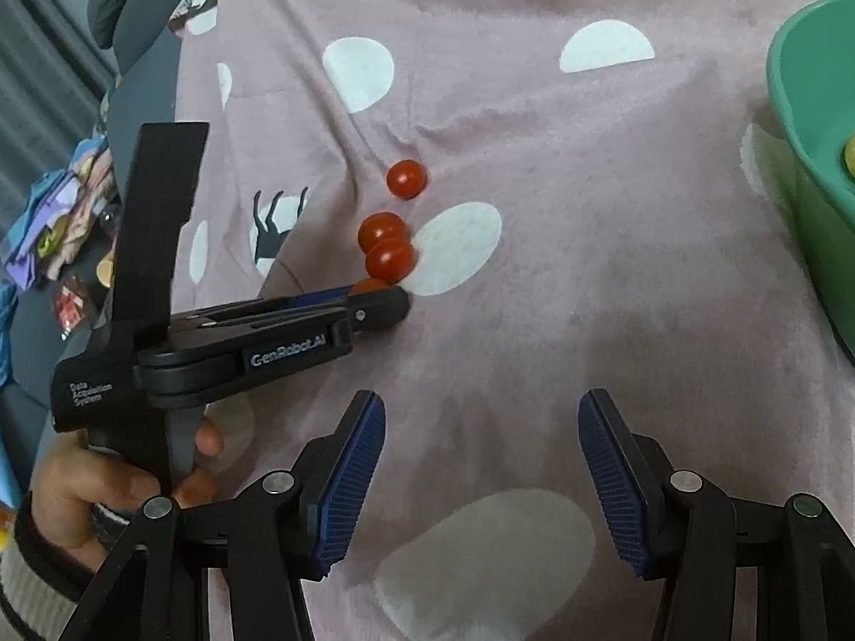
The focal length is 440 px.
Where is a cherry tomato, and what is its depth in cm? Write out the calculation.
Position in the image: (390, 258)
Edges: (370, 276), (410, 244)
Apparent span = √((410 − 370)² + (276 − 244)²) = 51 px
True span ≈ 3.1 cm
Depth = focal length × true span ÷ apparent span = 440 × 3.1 ÷ 51 = 26.7 cm
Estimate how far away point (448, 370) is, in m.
0.198
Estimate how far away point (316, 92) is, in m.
0.327
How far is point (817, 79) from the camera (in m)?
0.127
